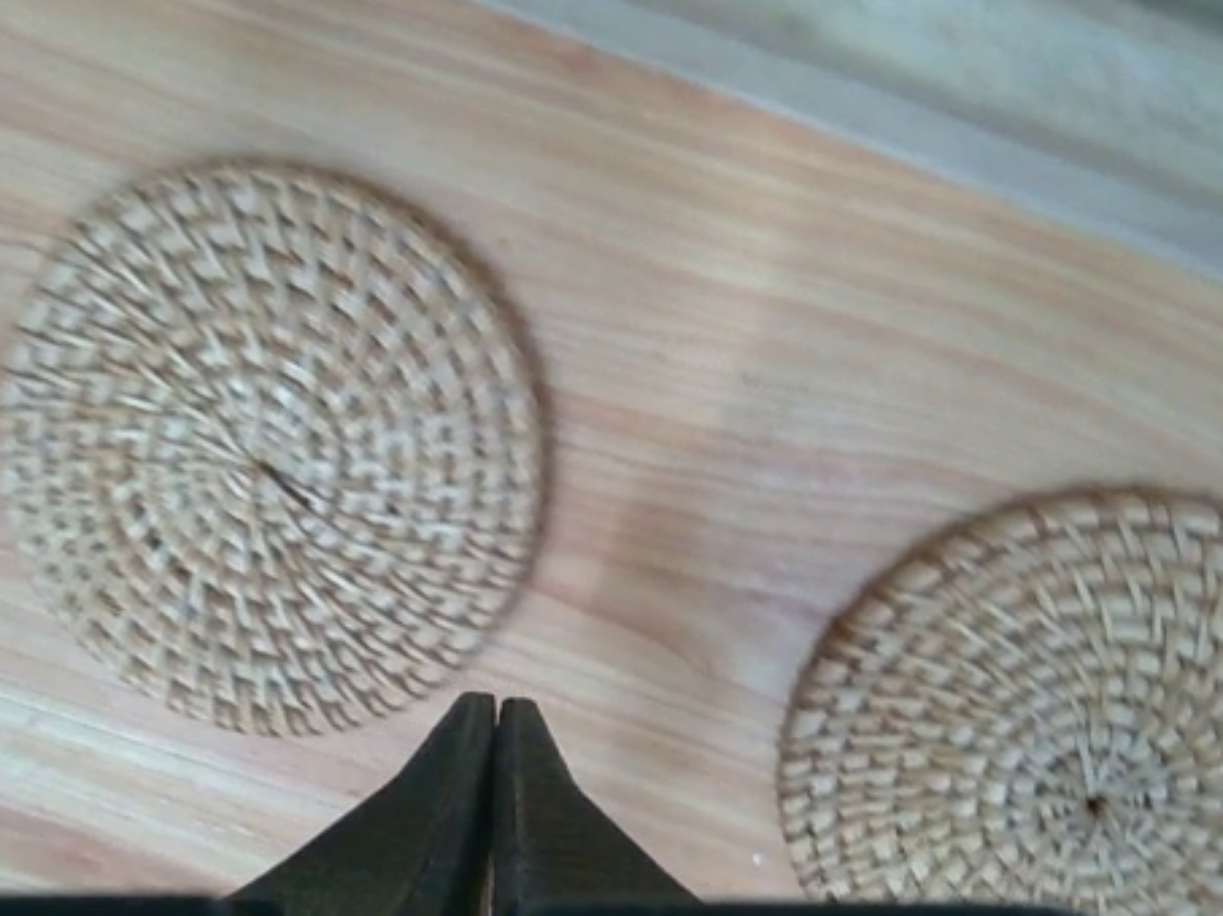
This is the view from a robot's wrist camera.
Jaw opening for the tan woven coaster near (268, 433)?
0.097m.
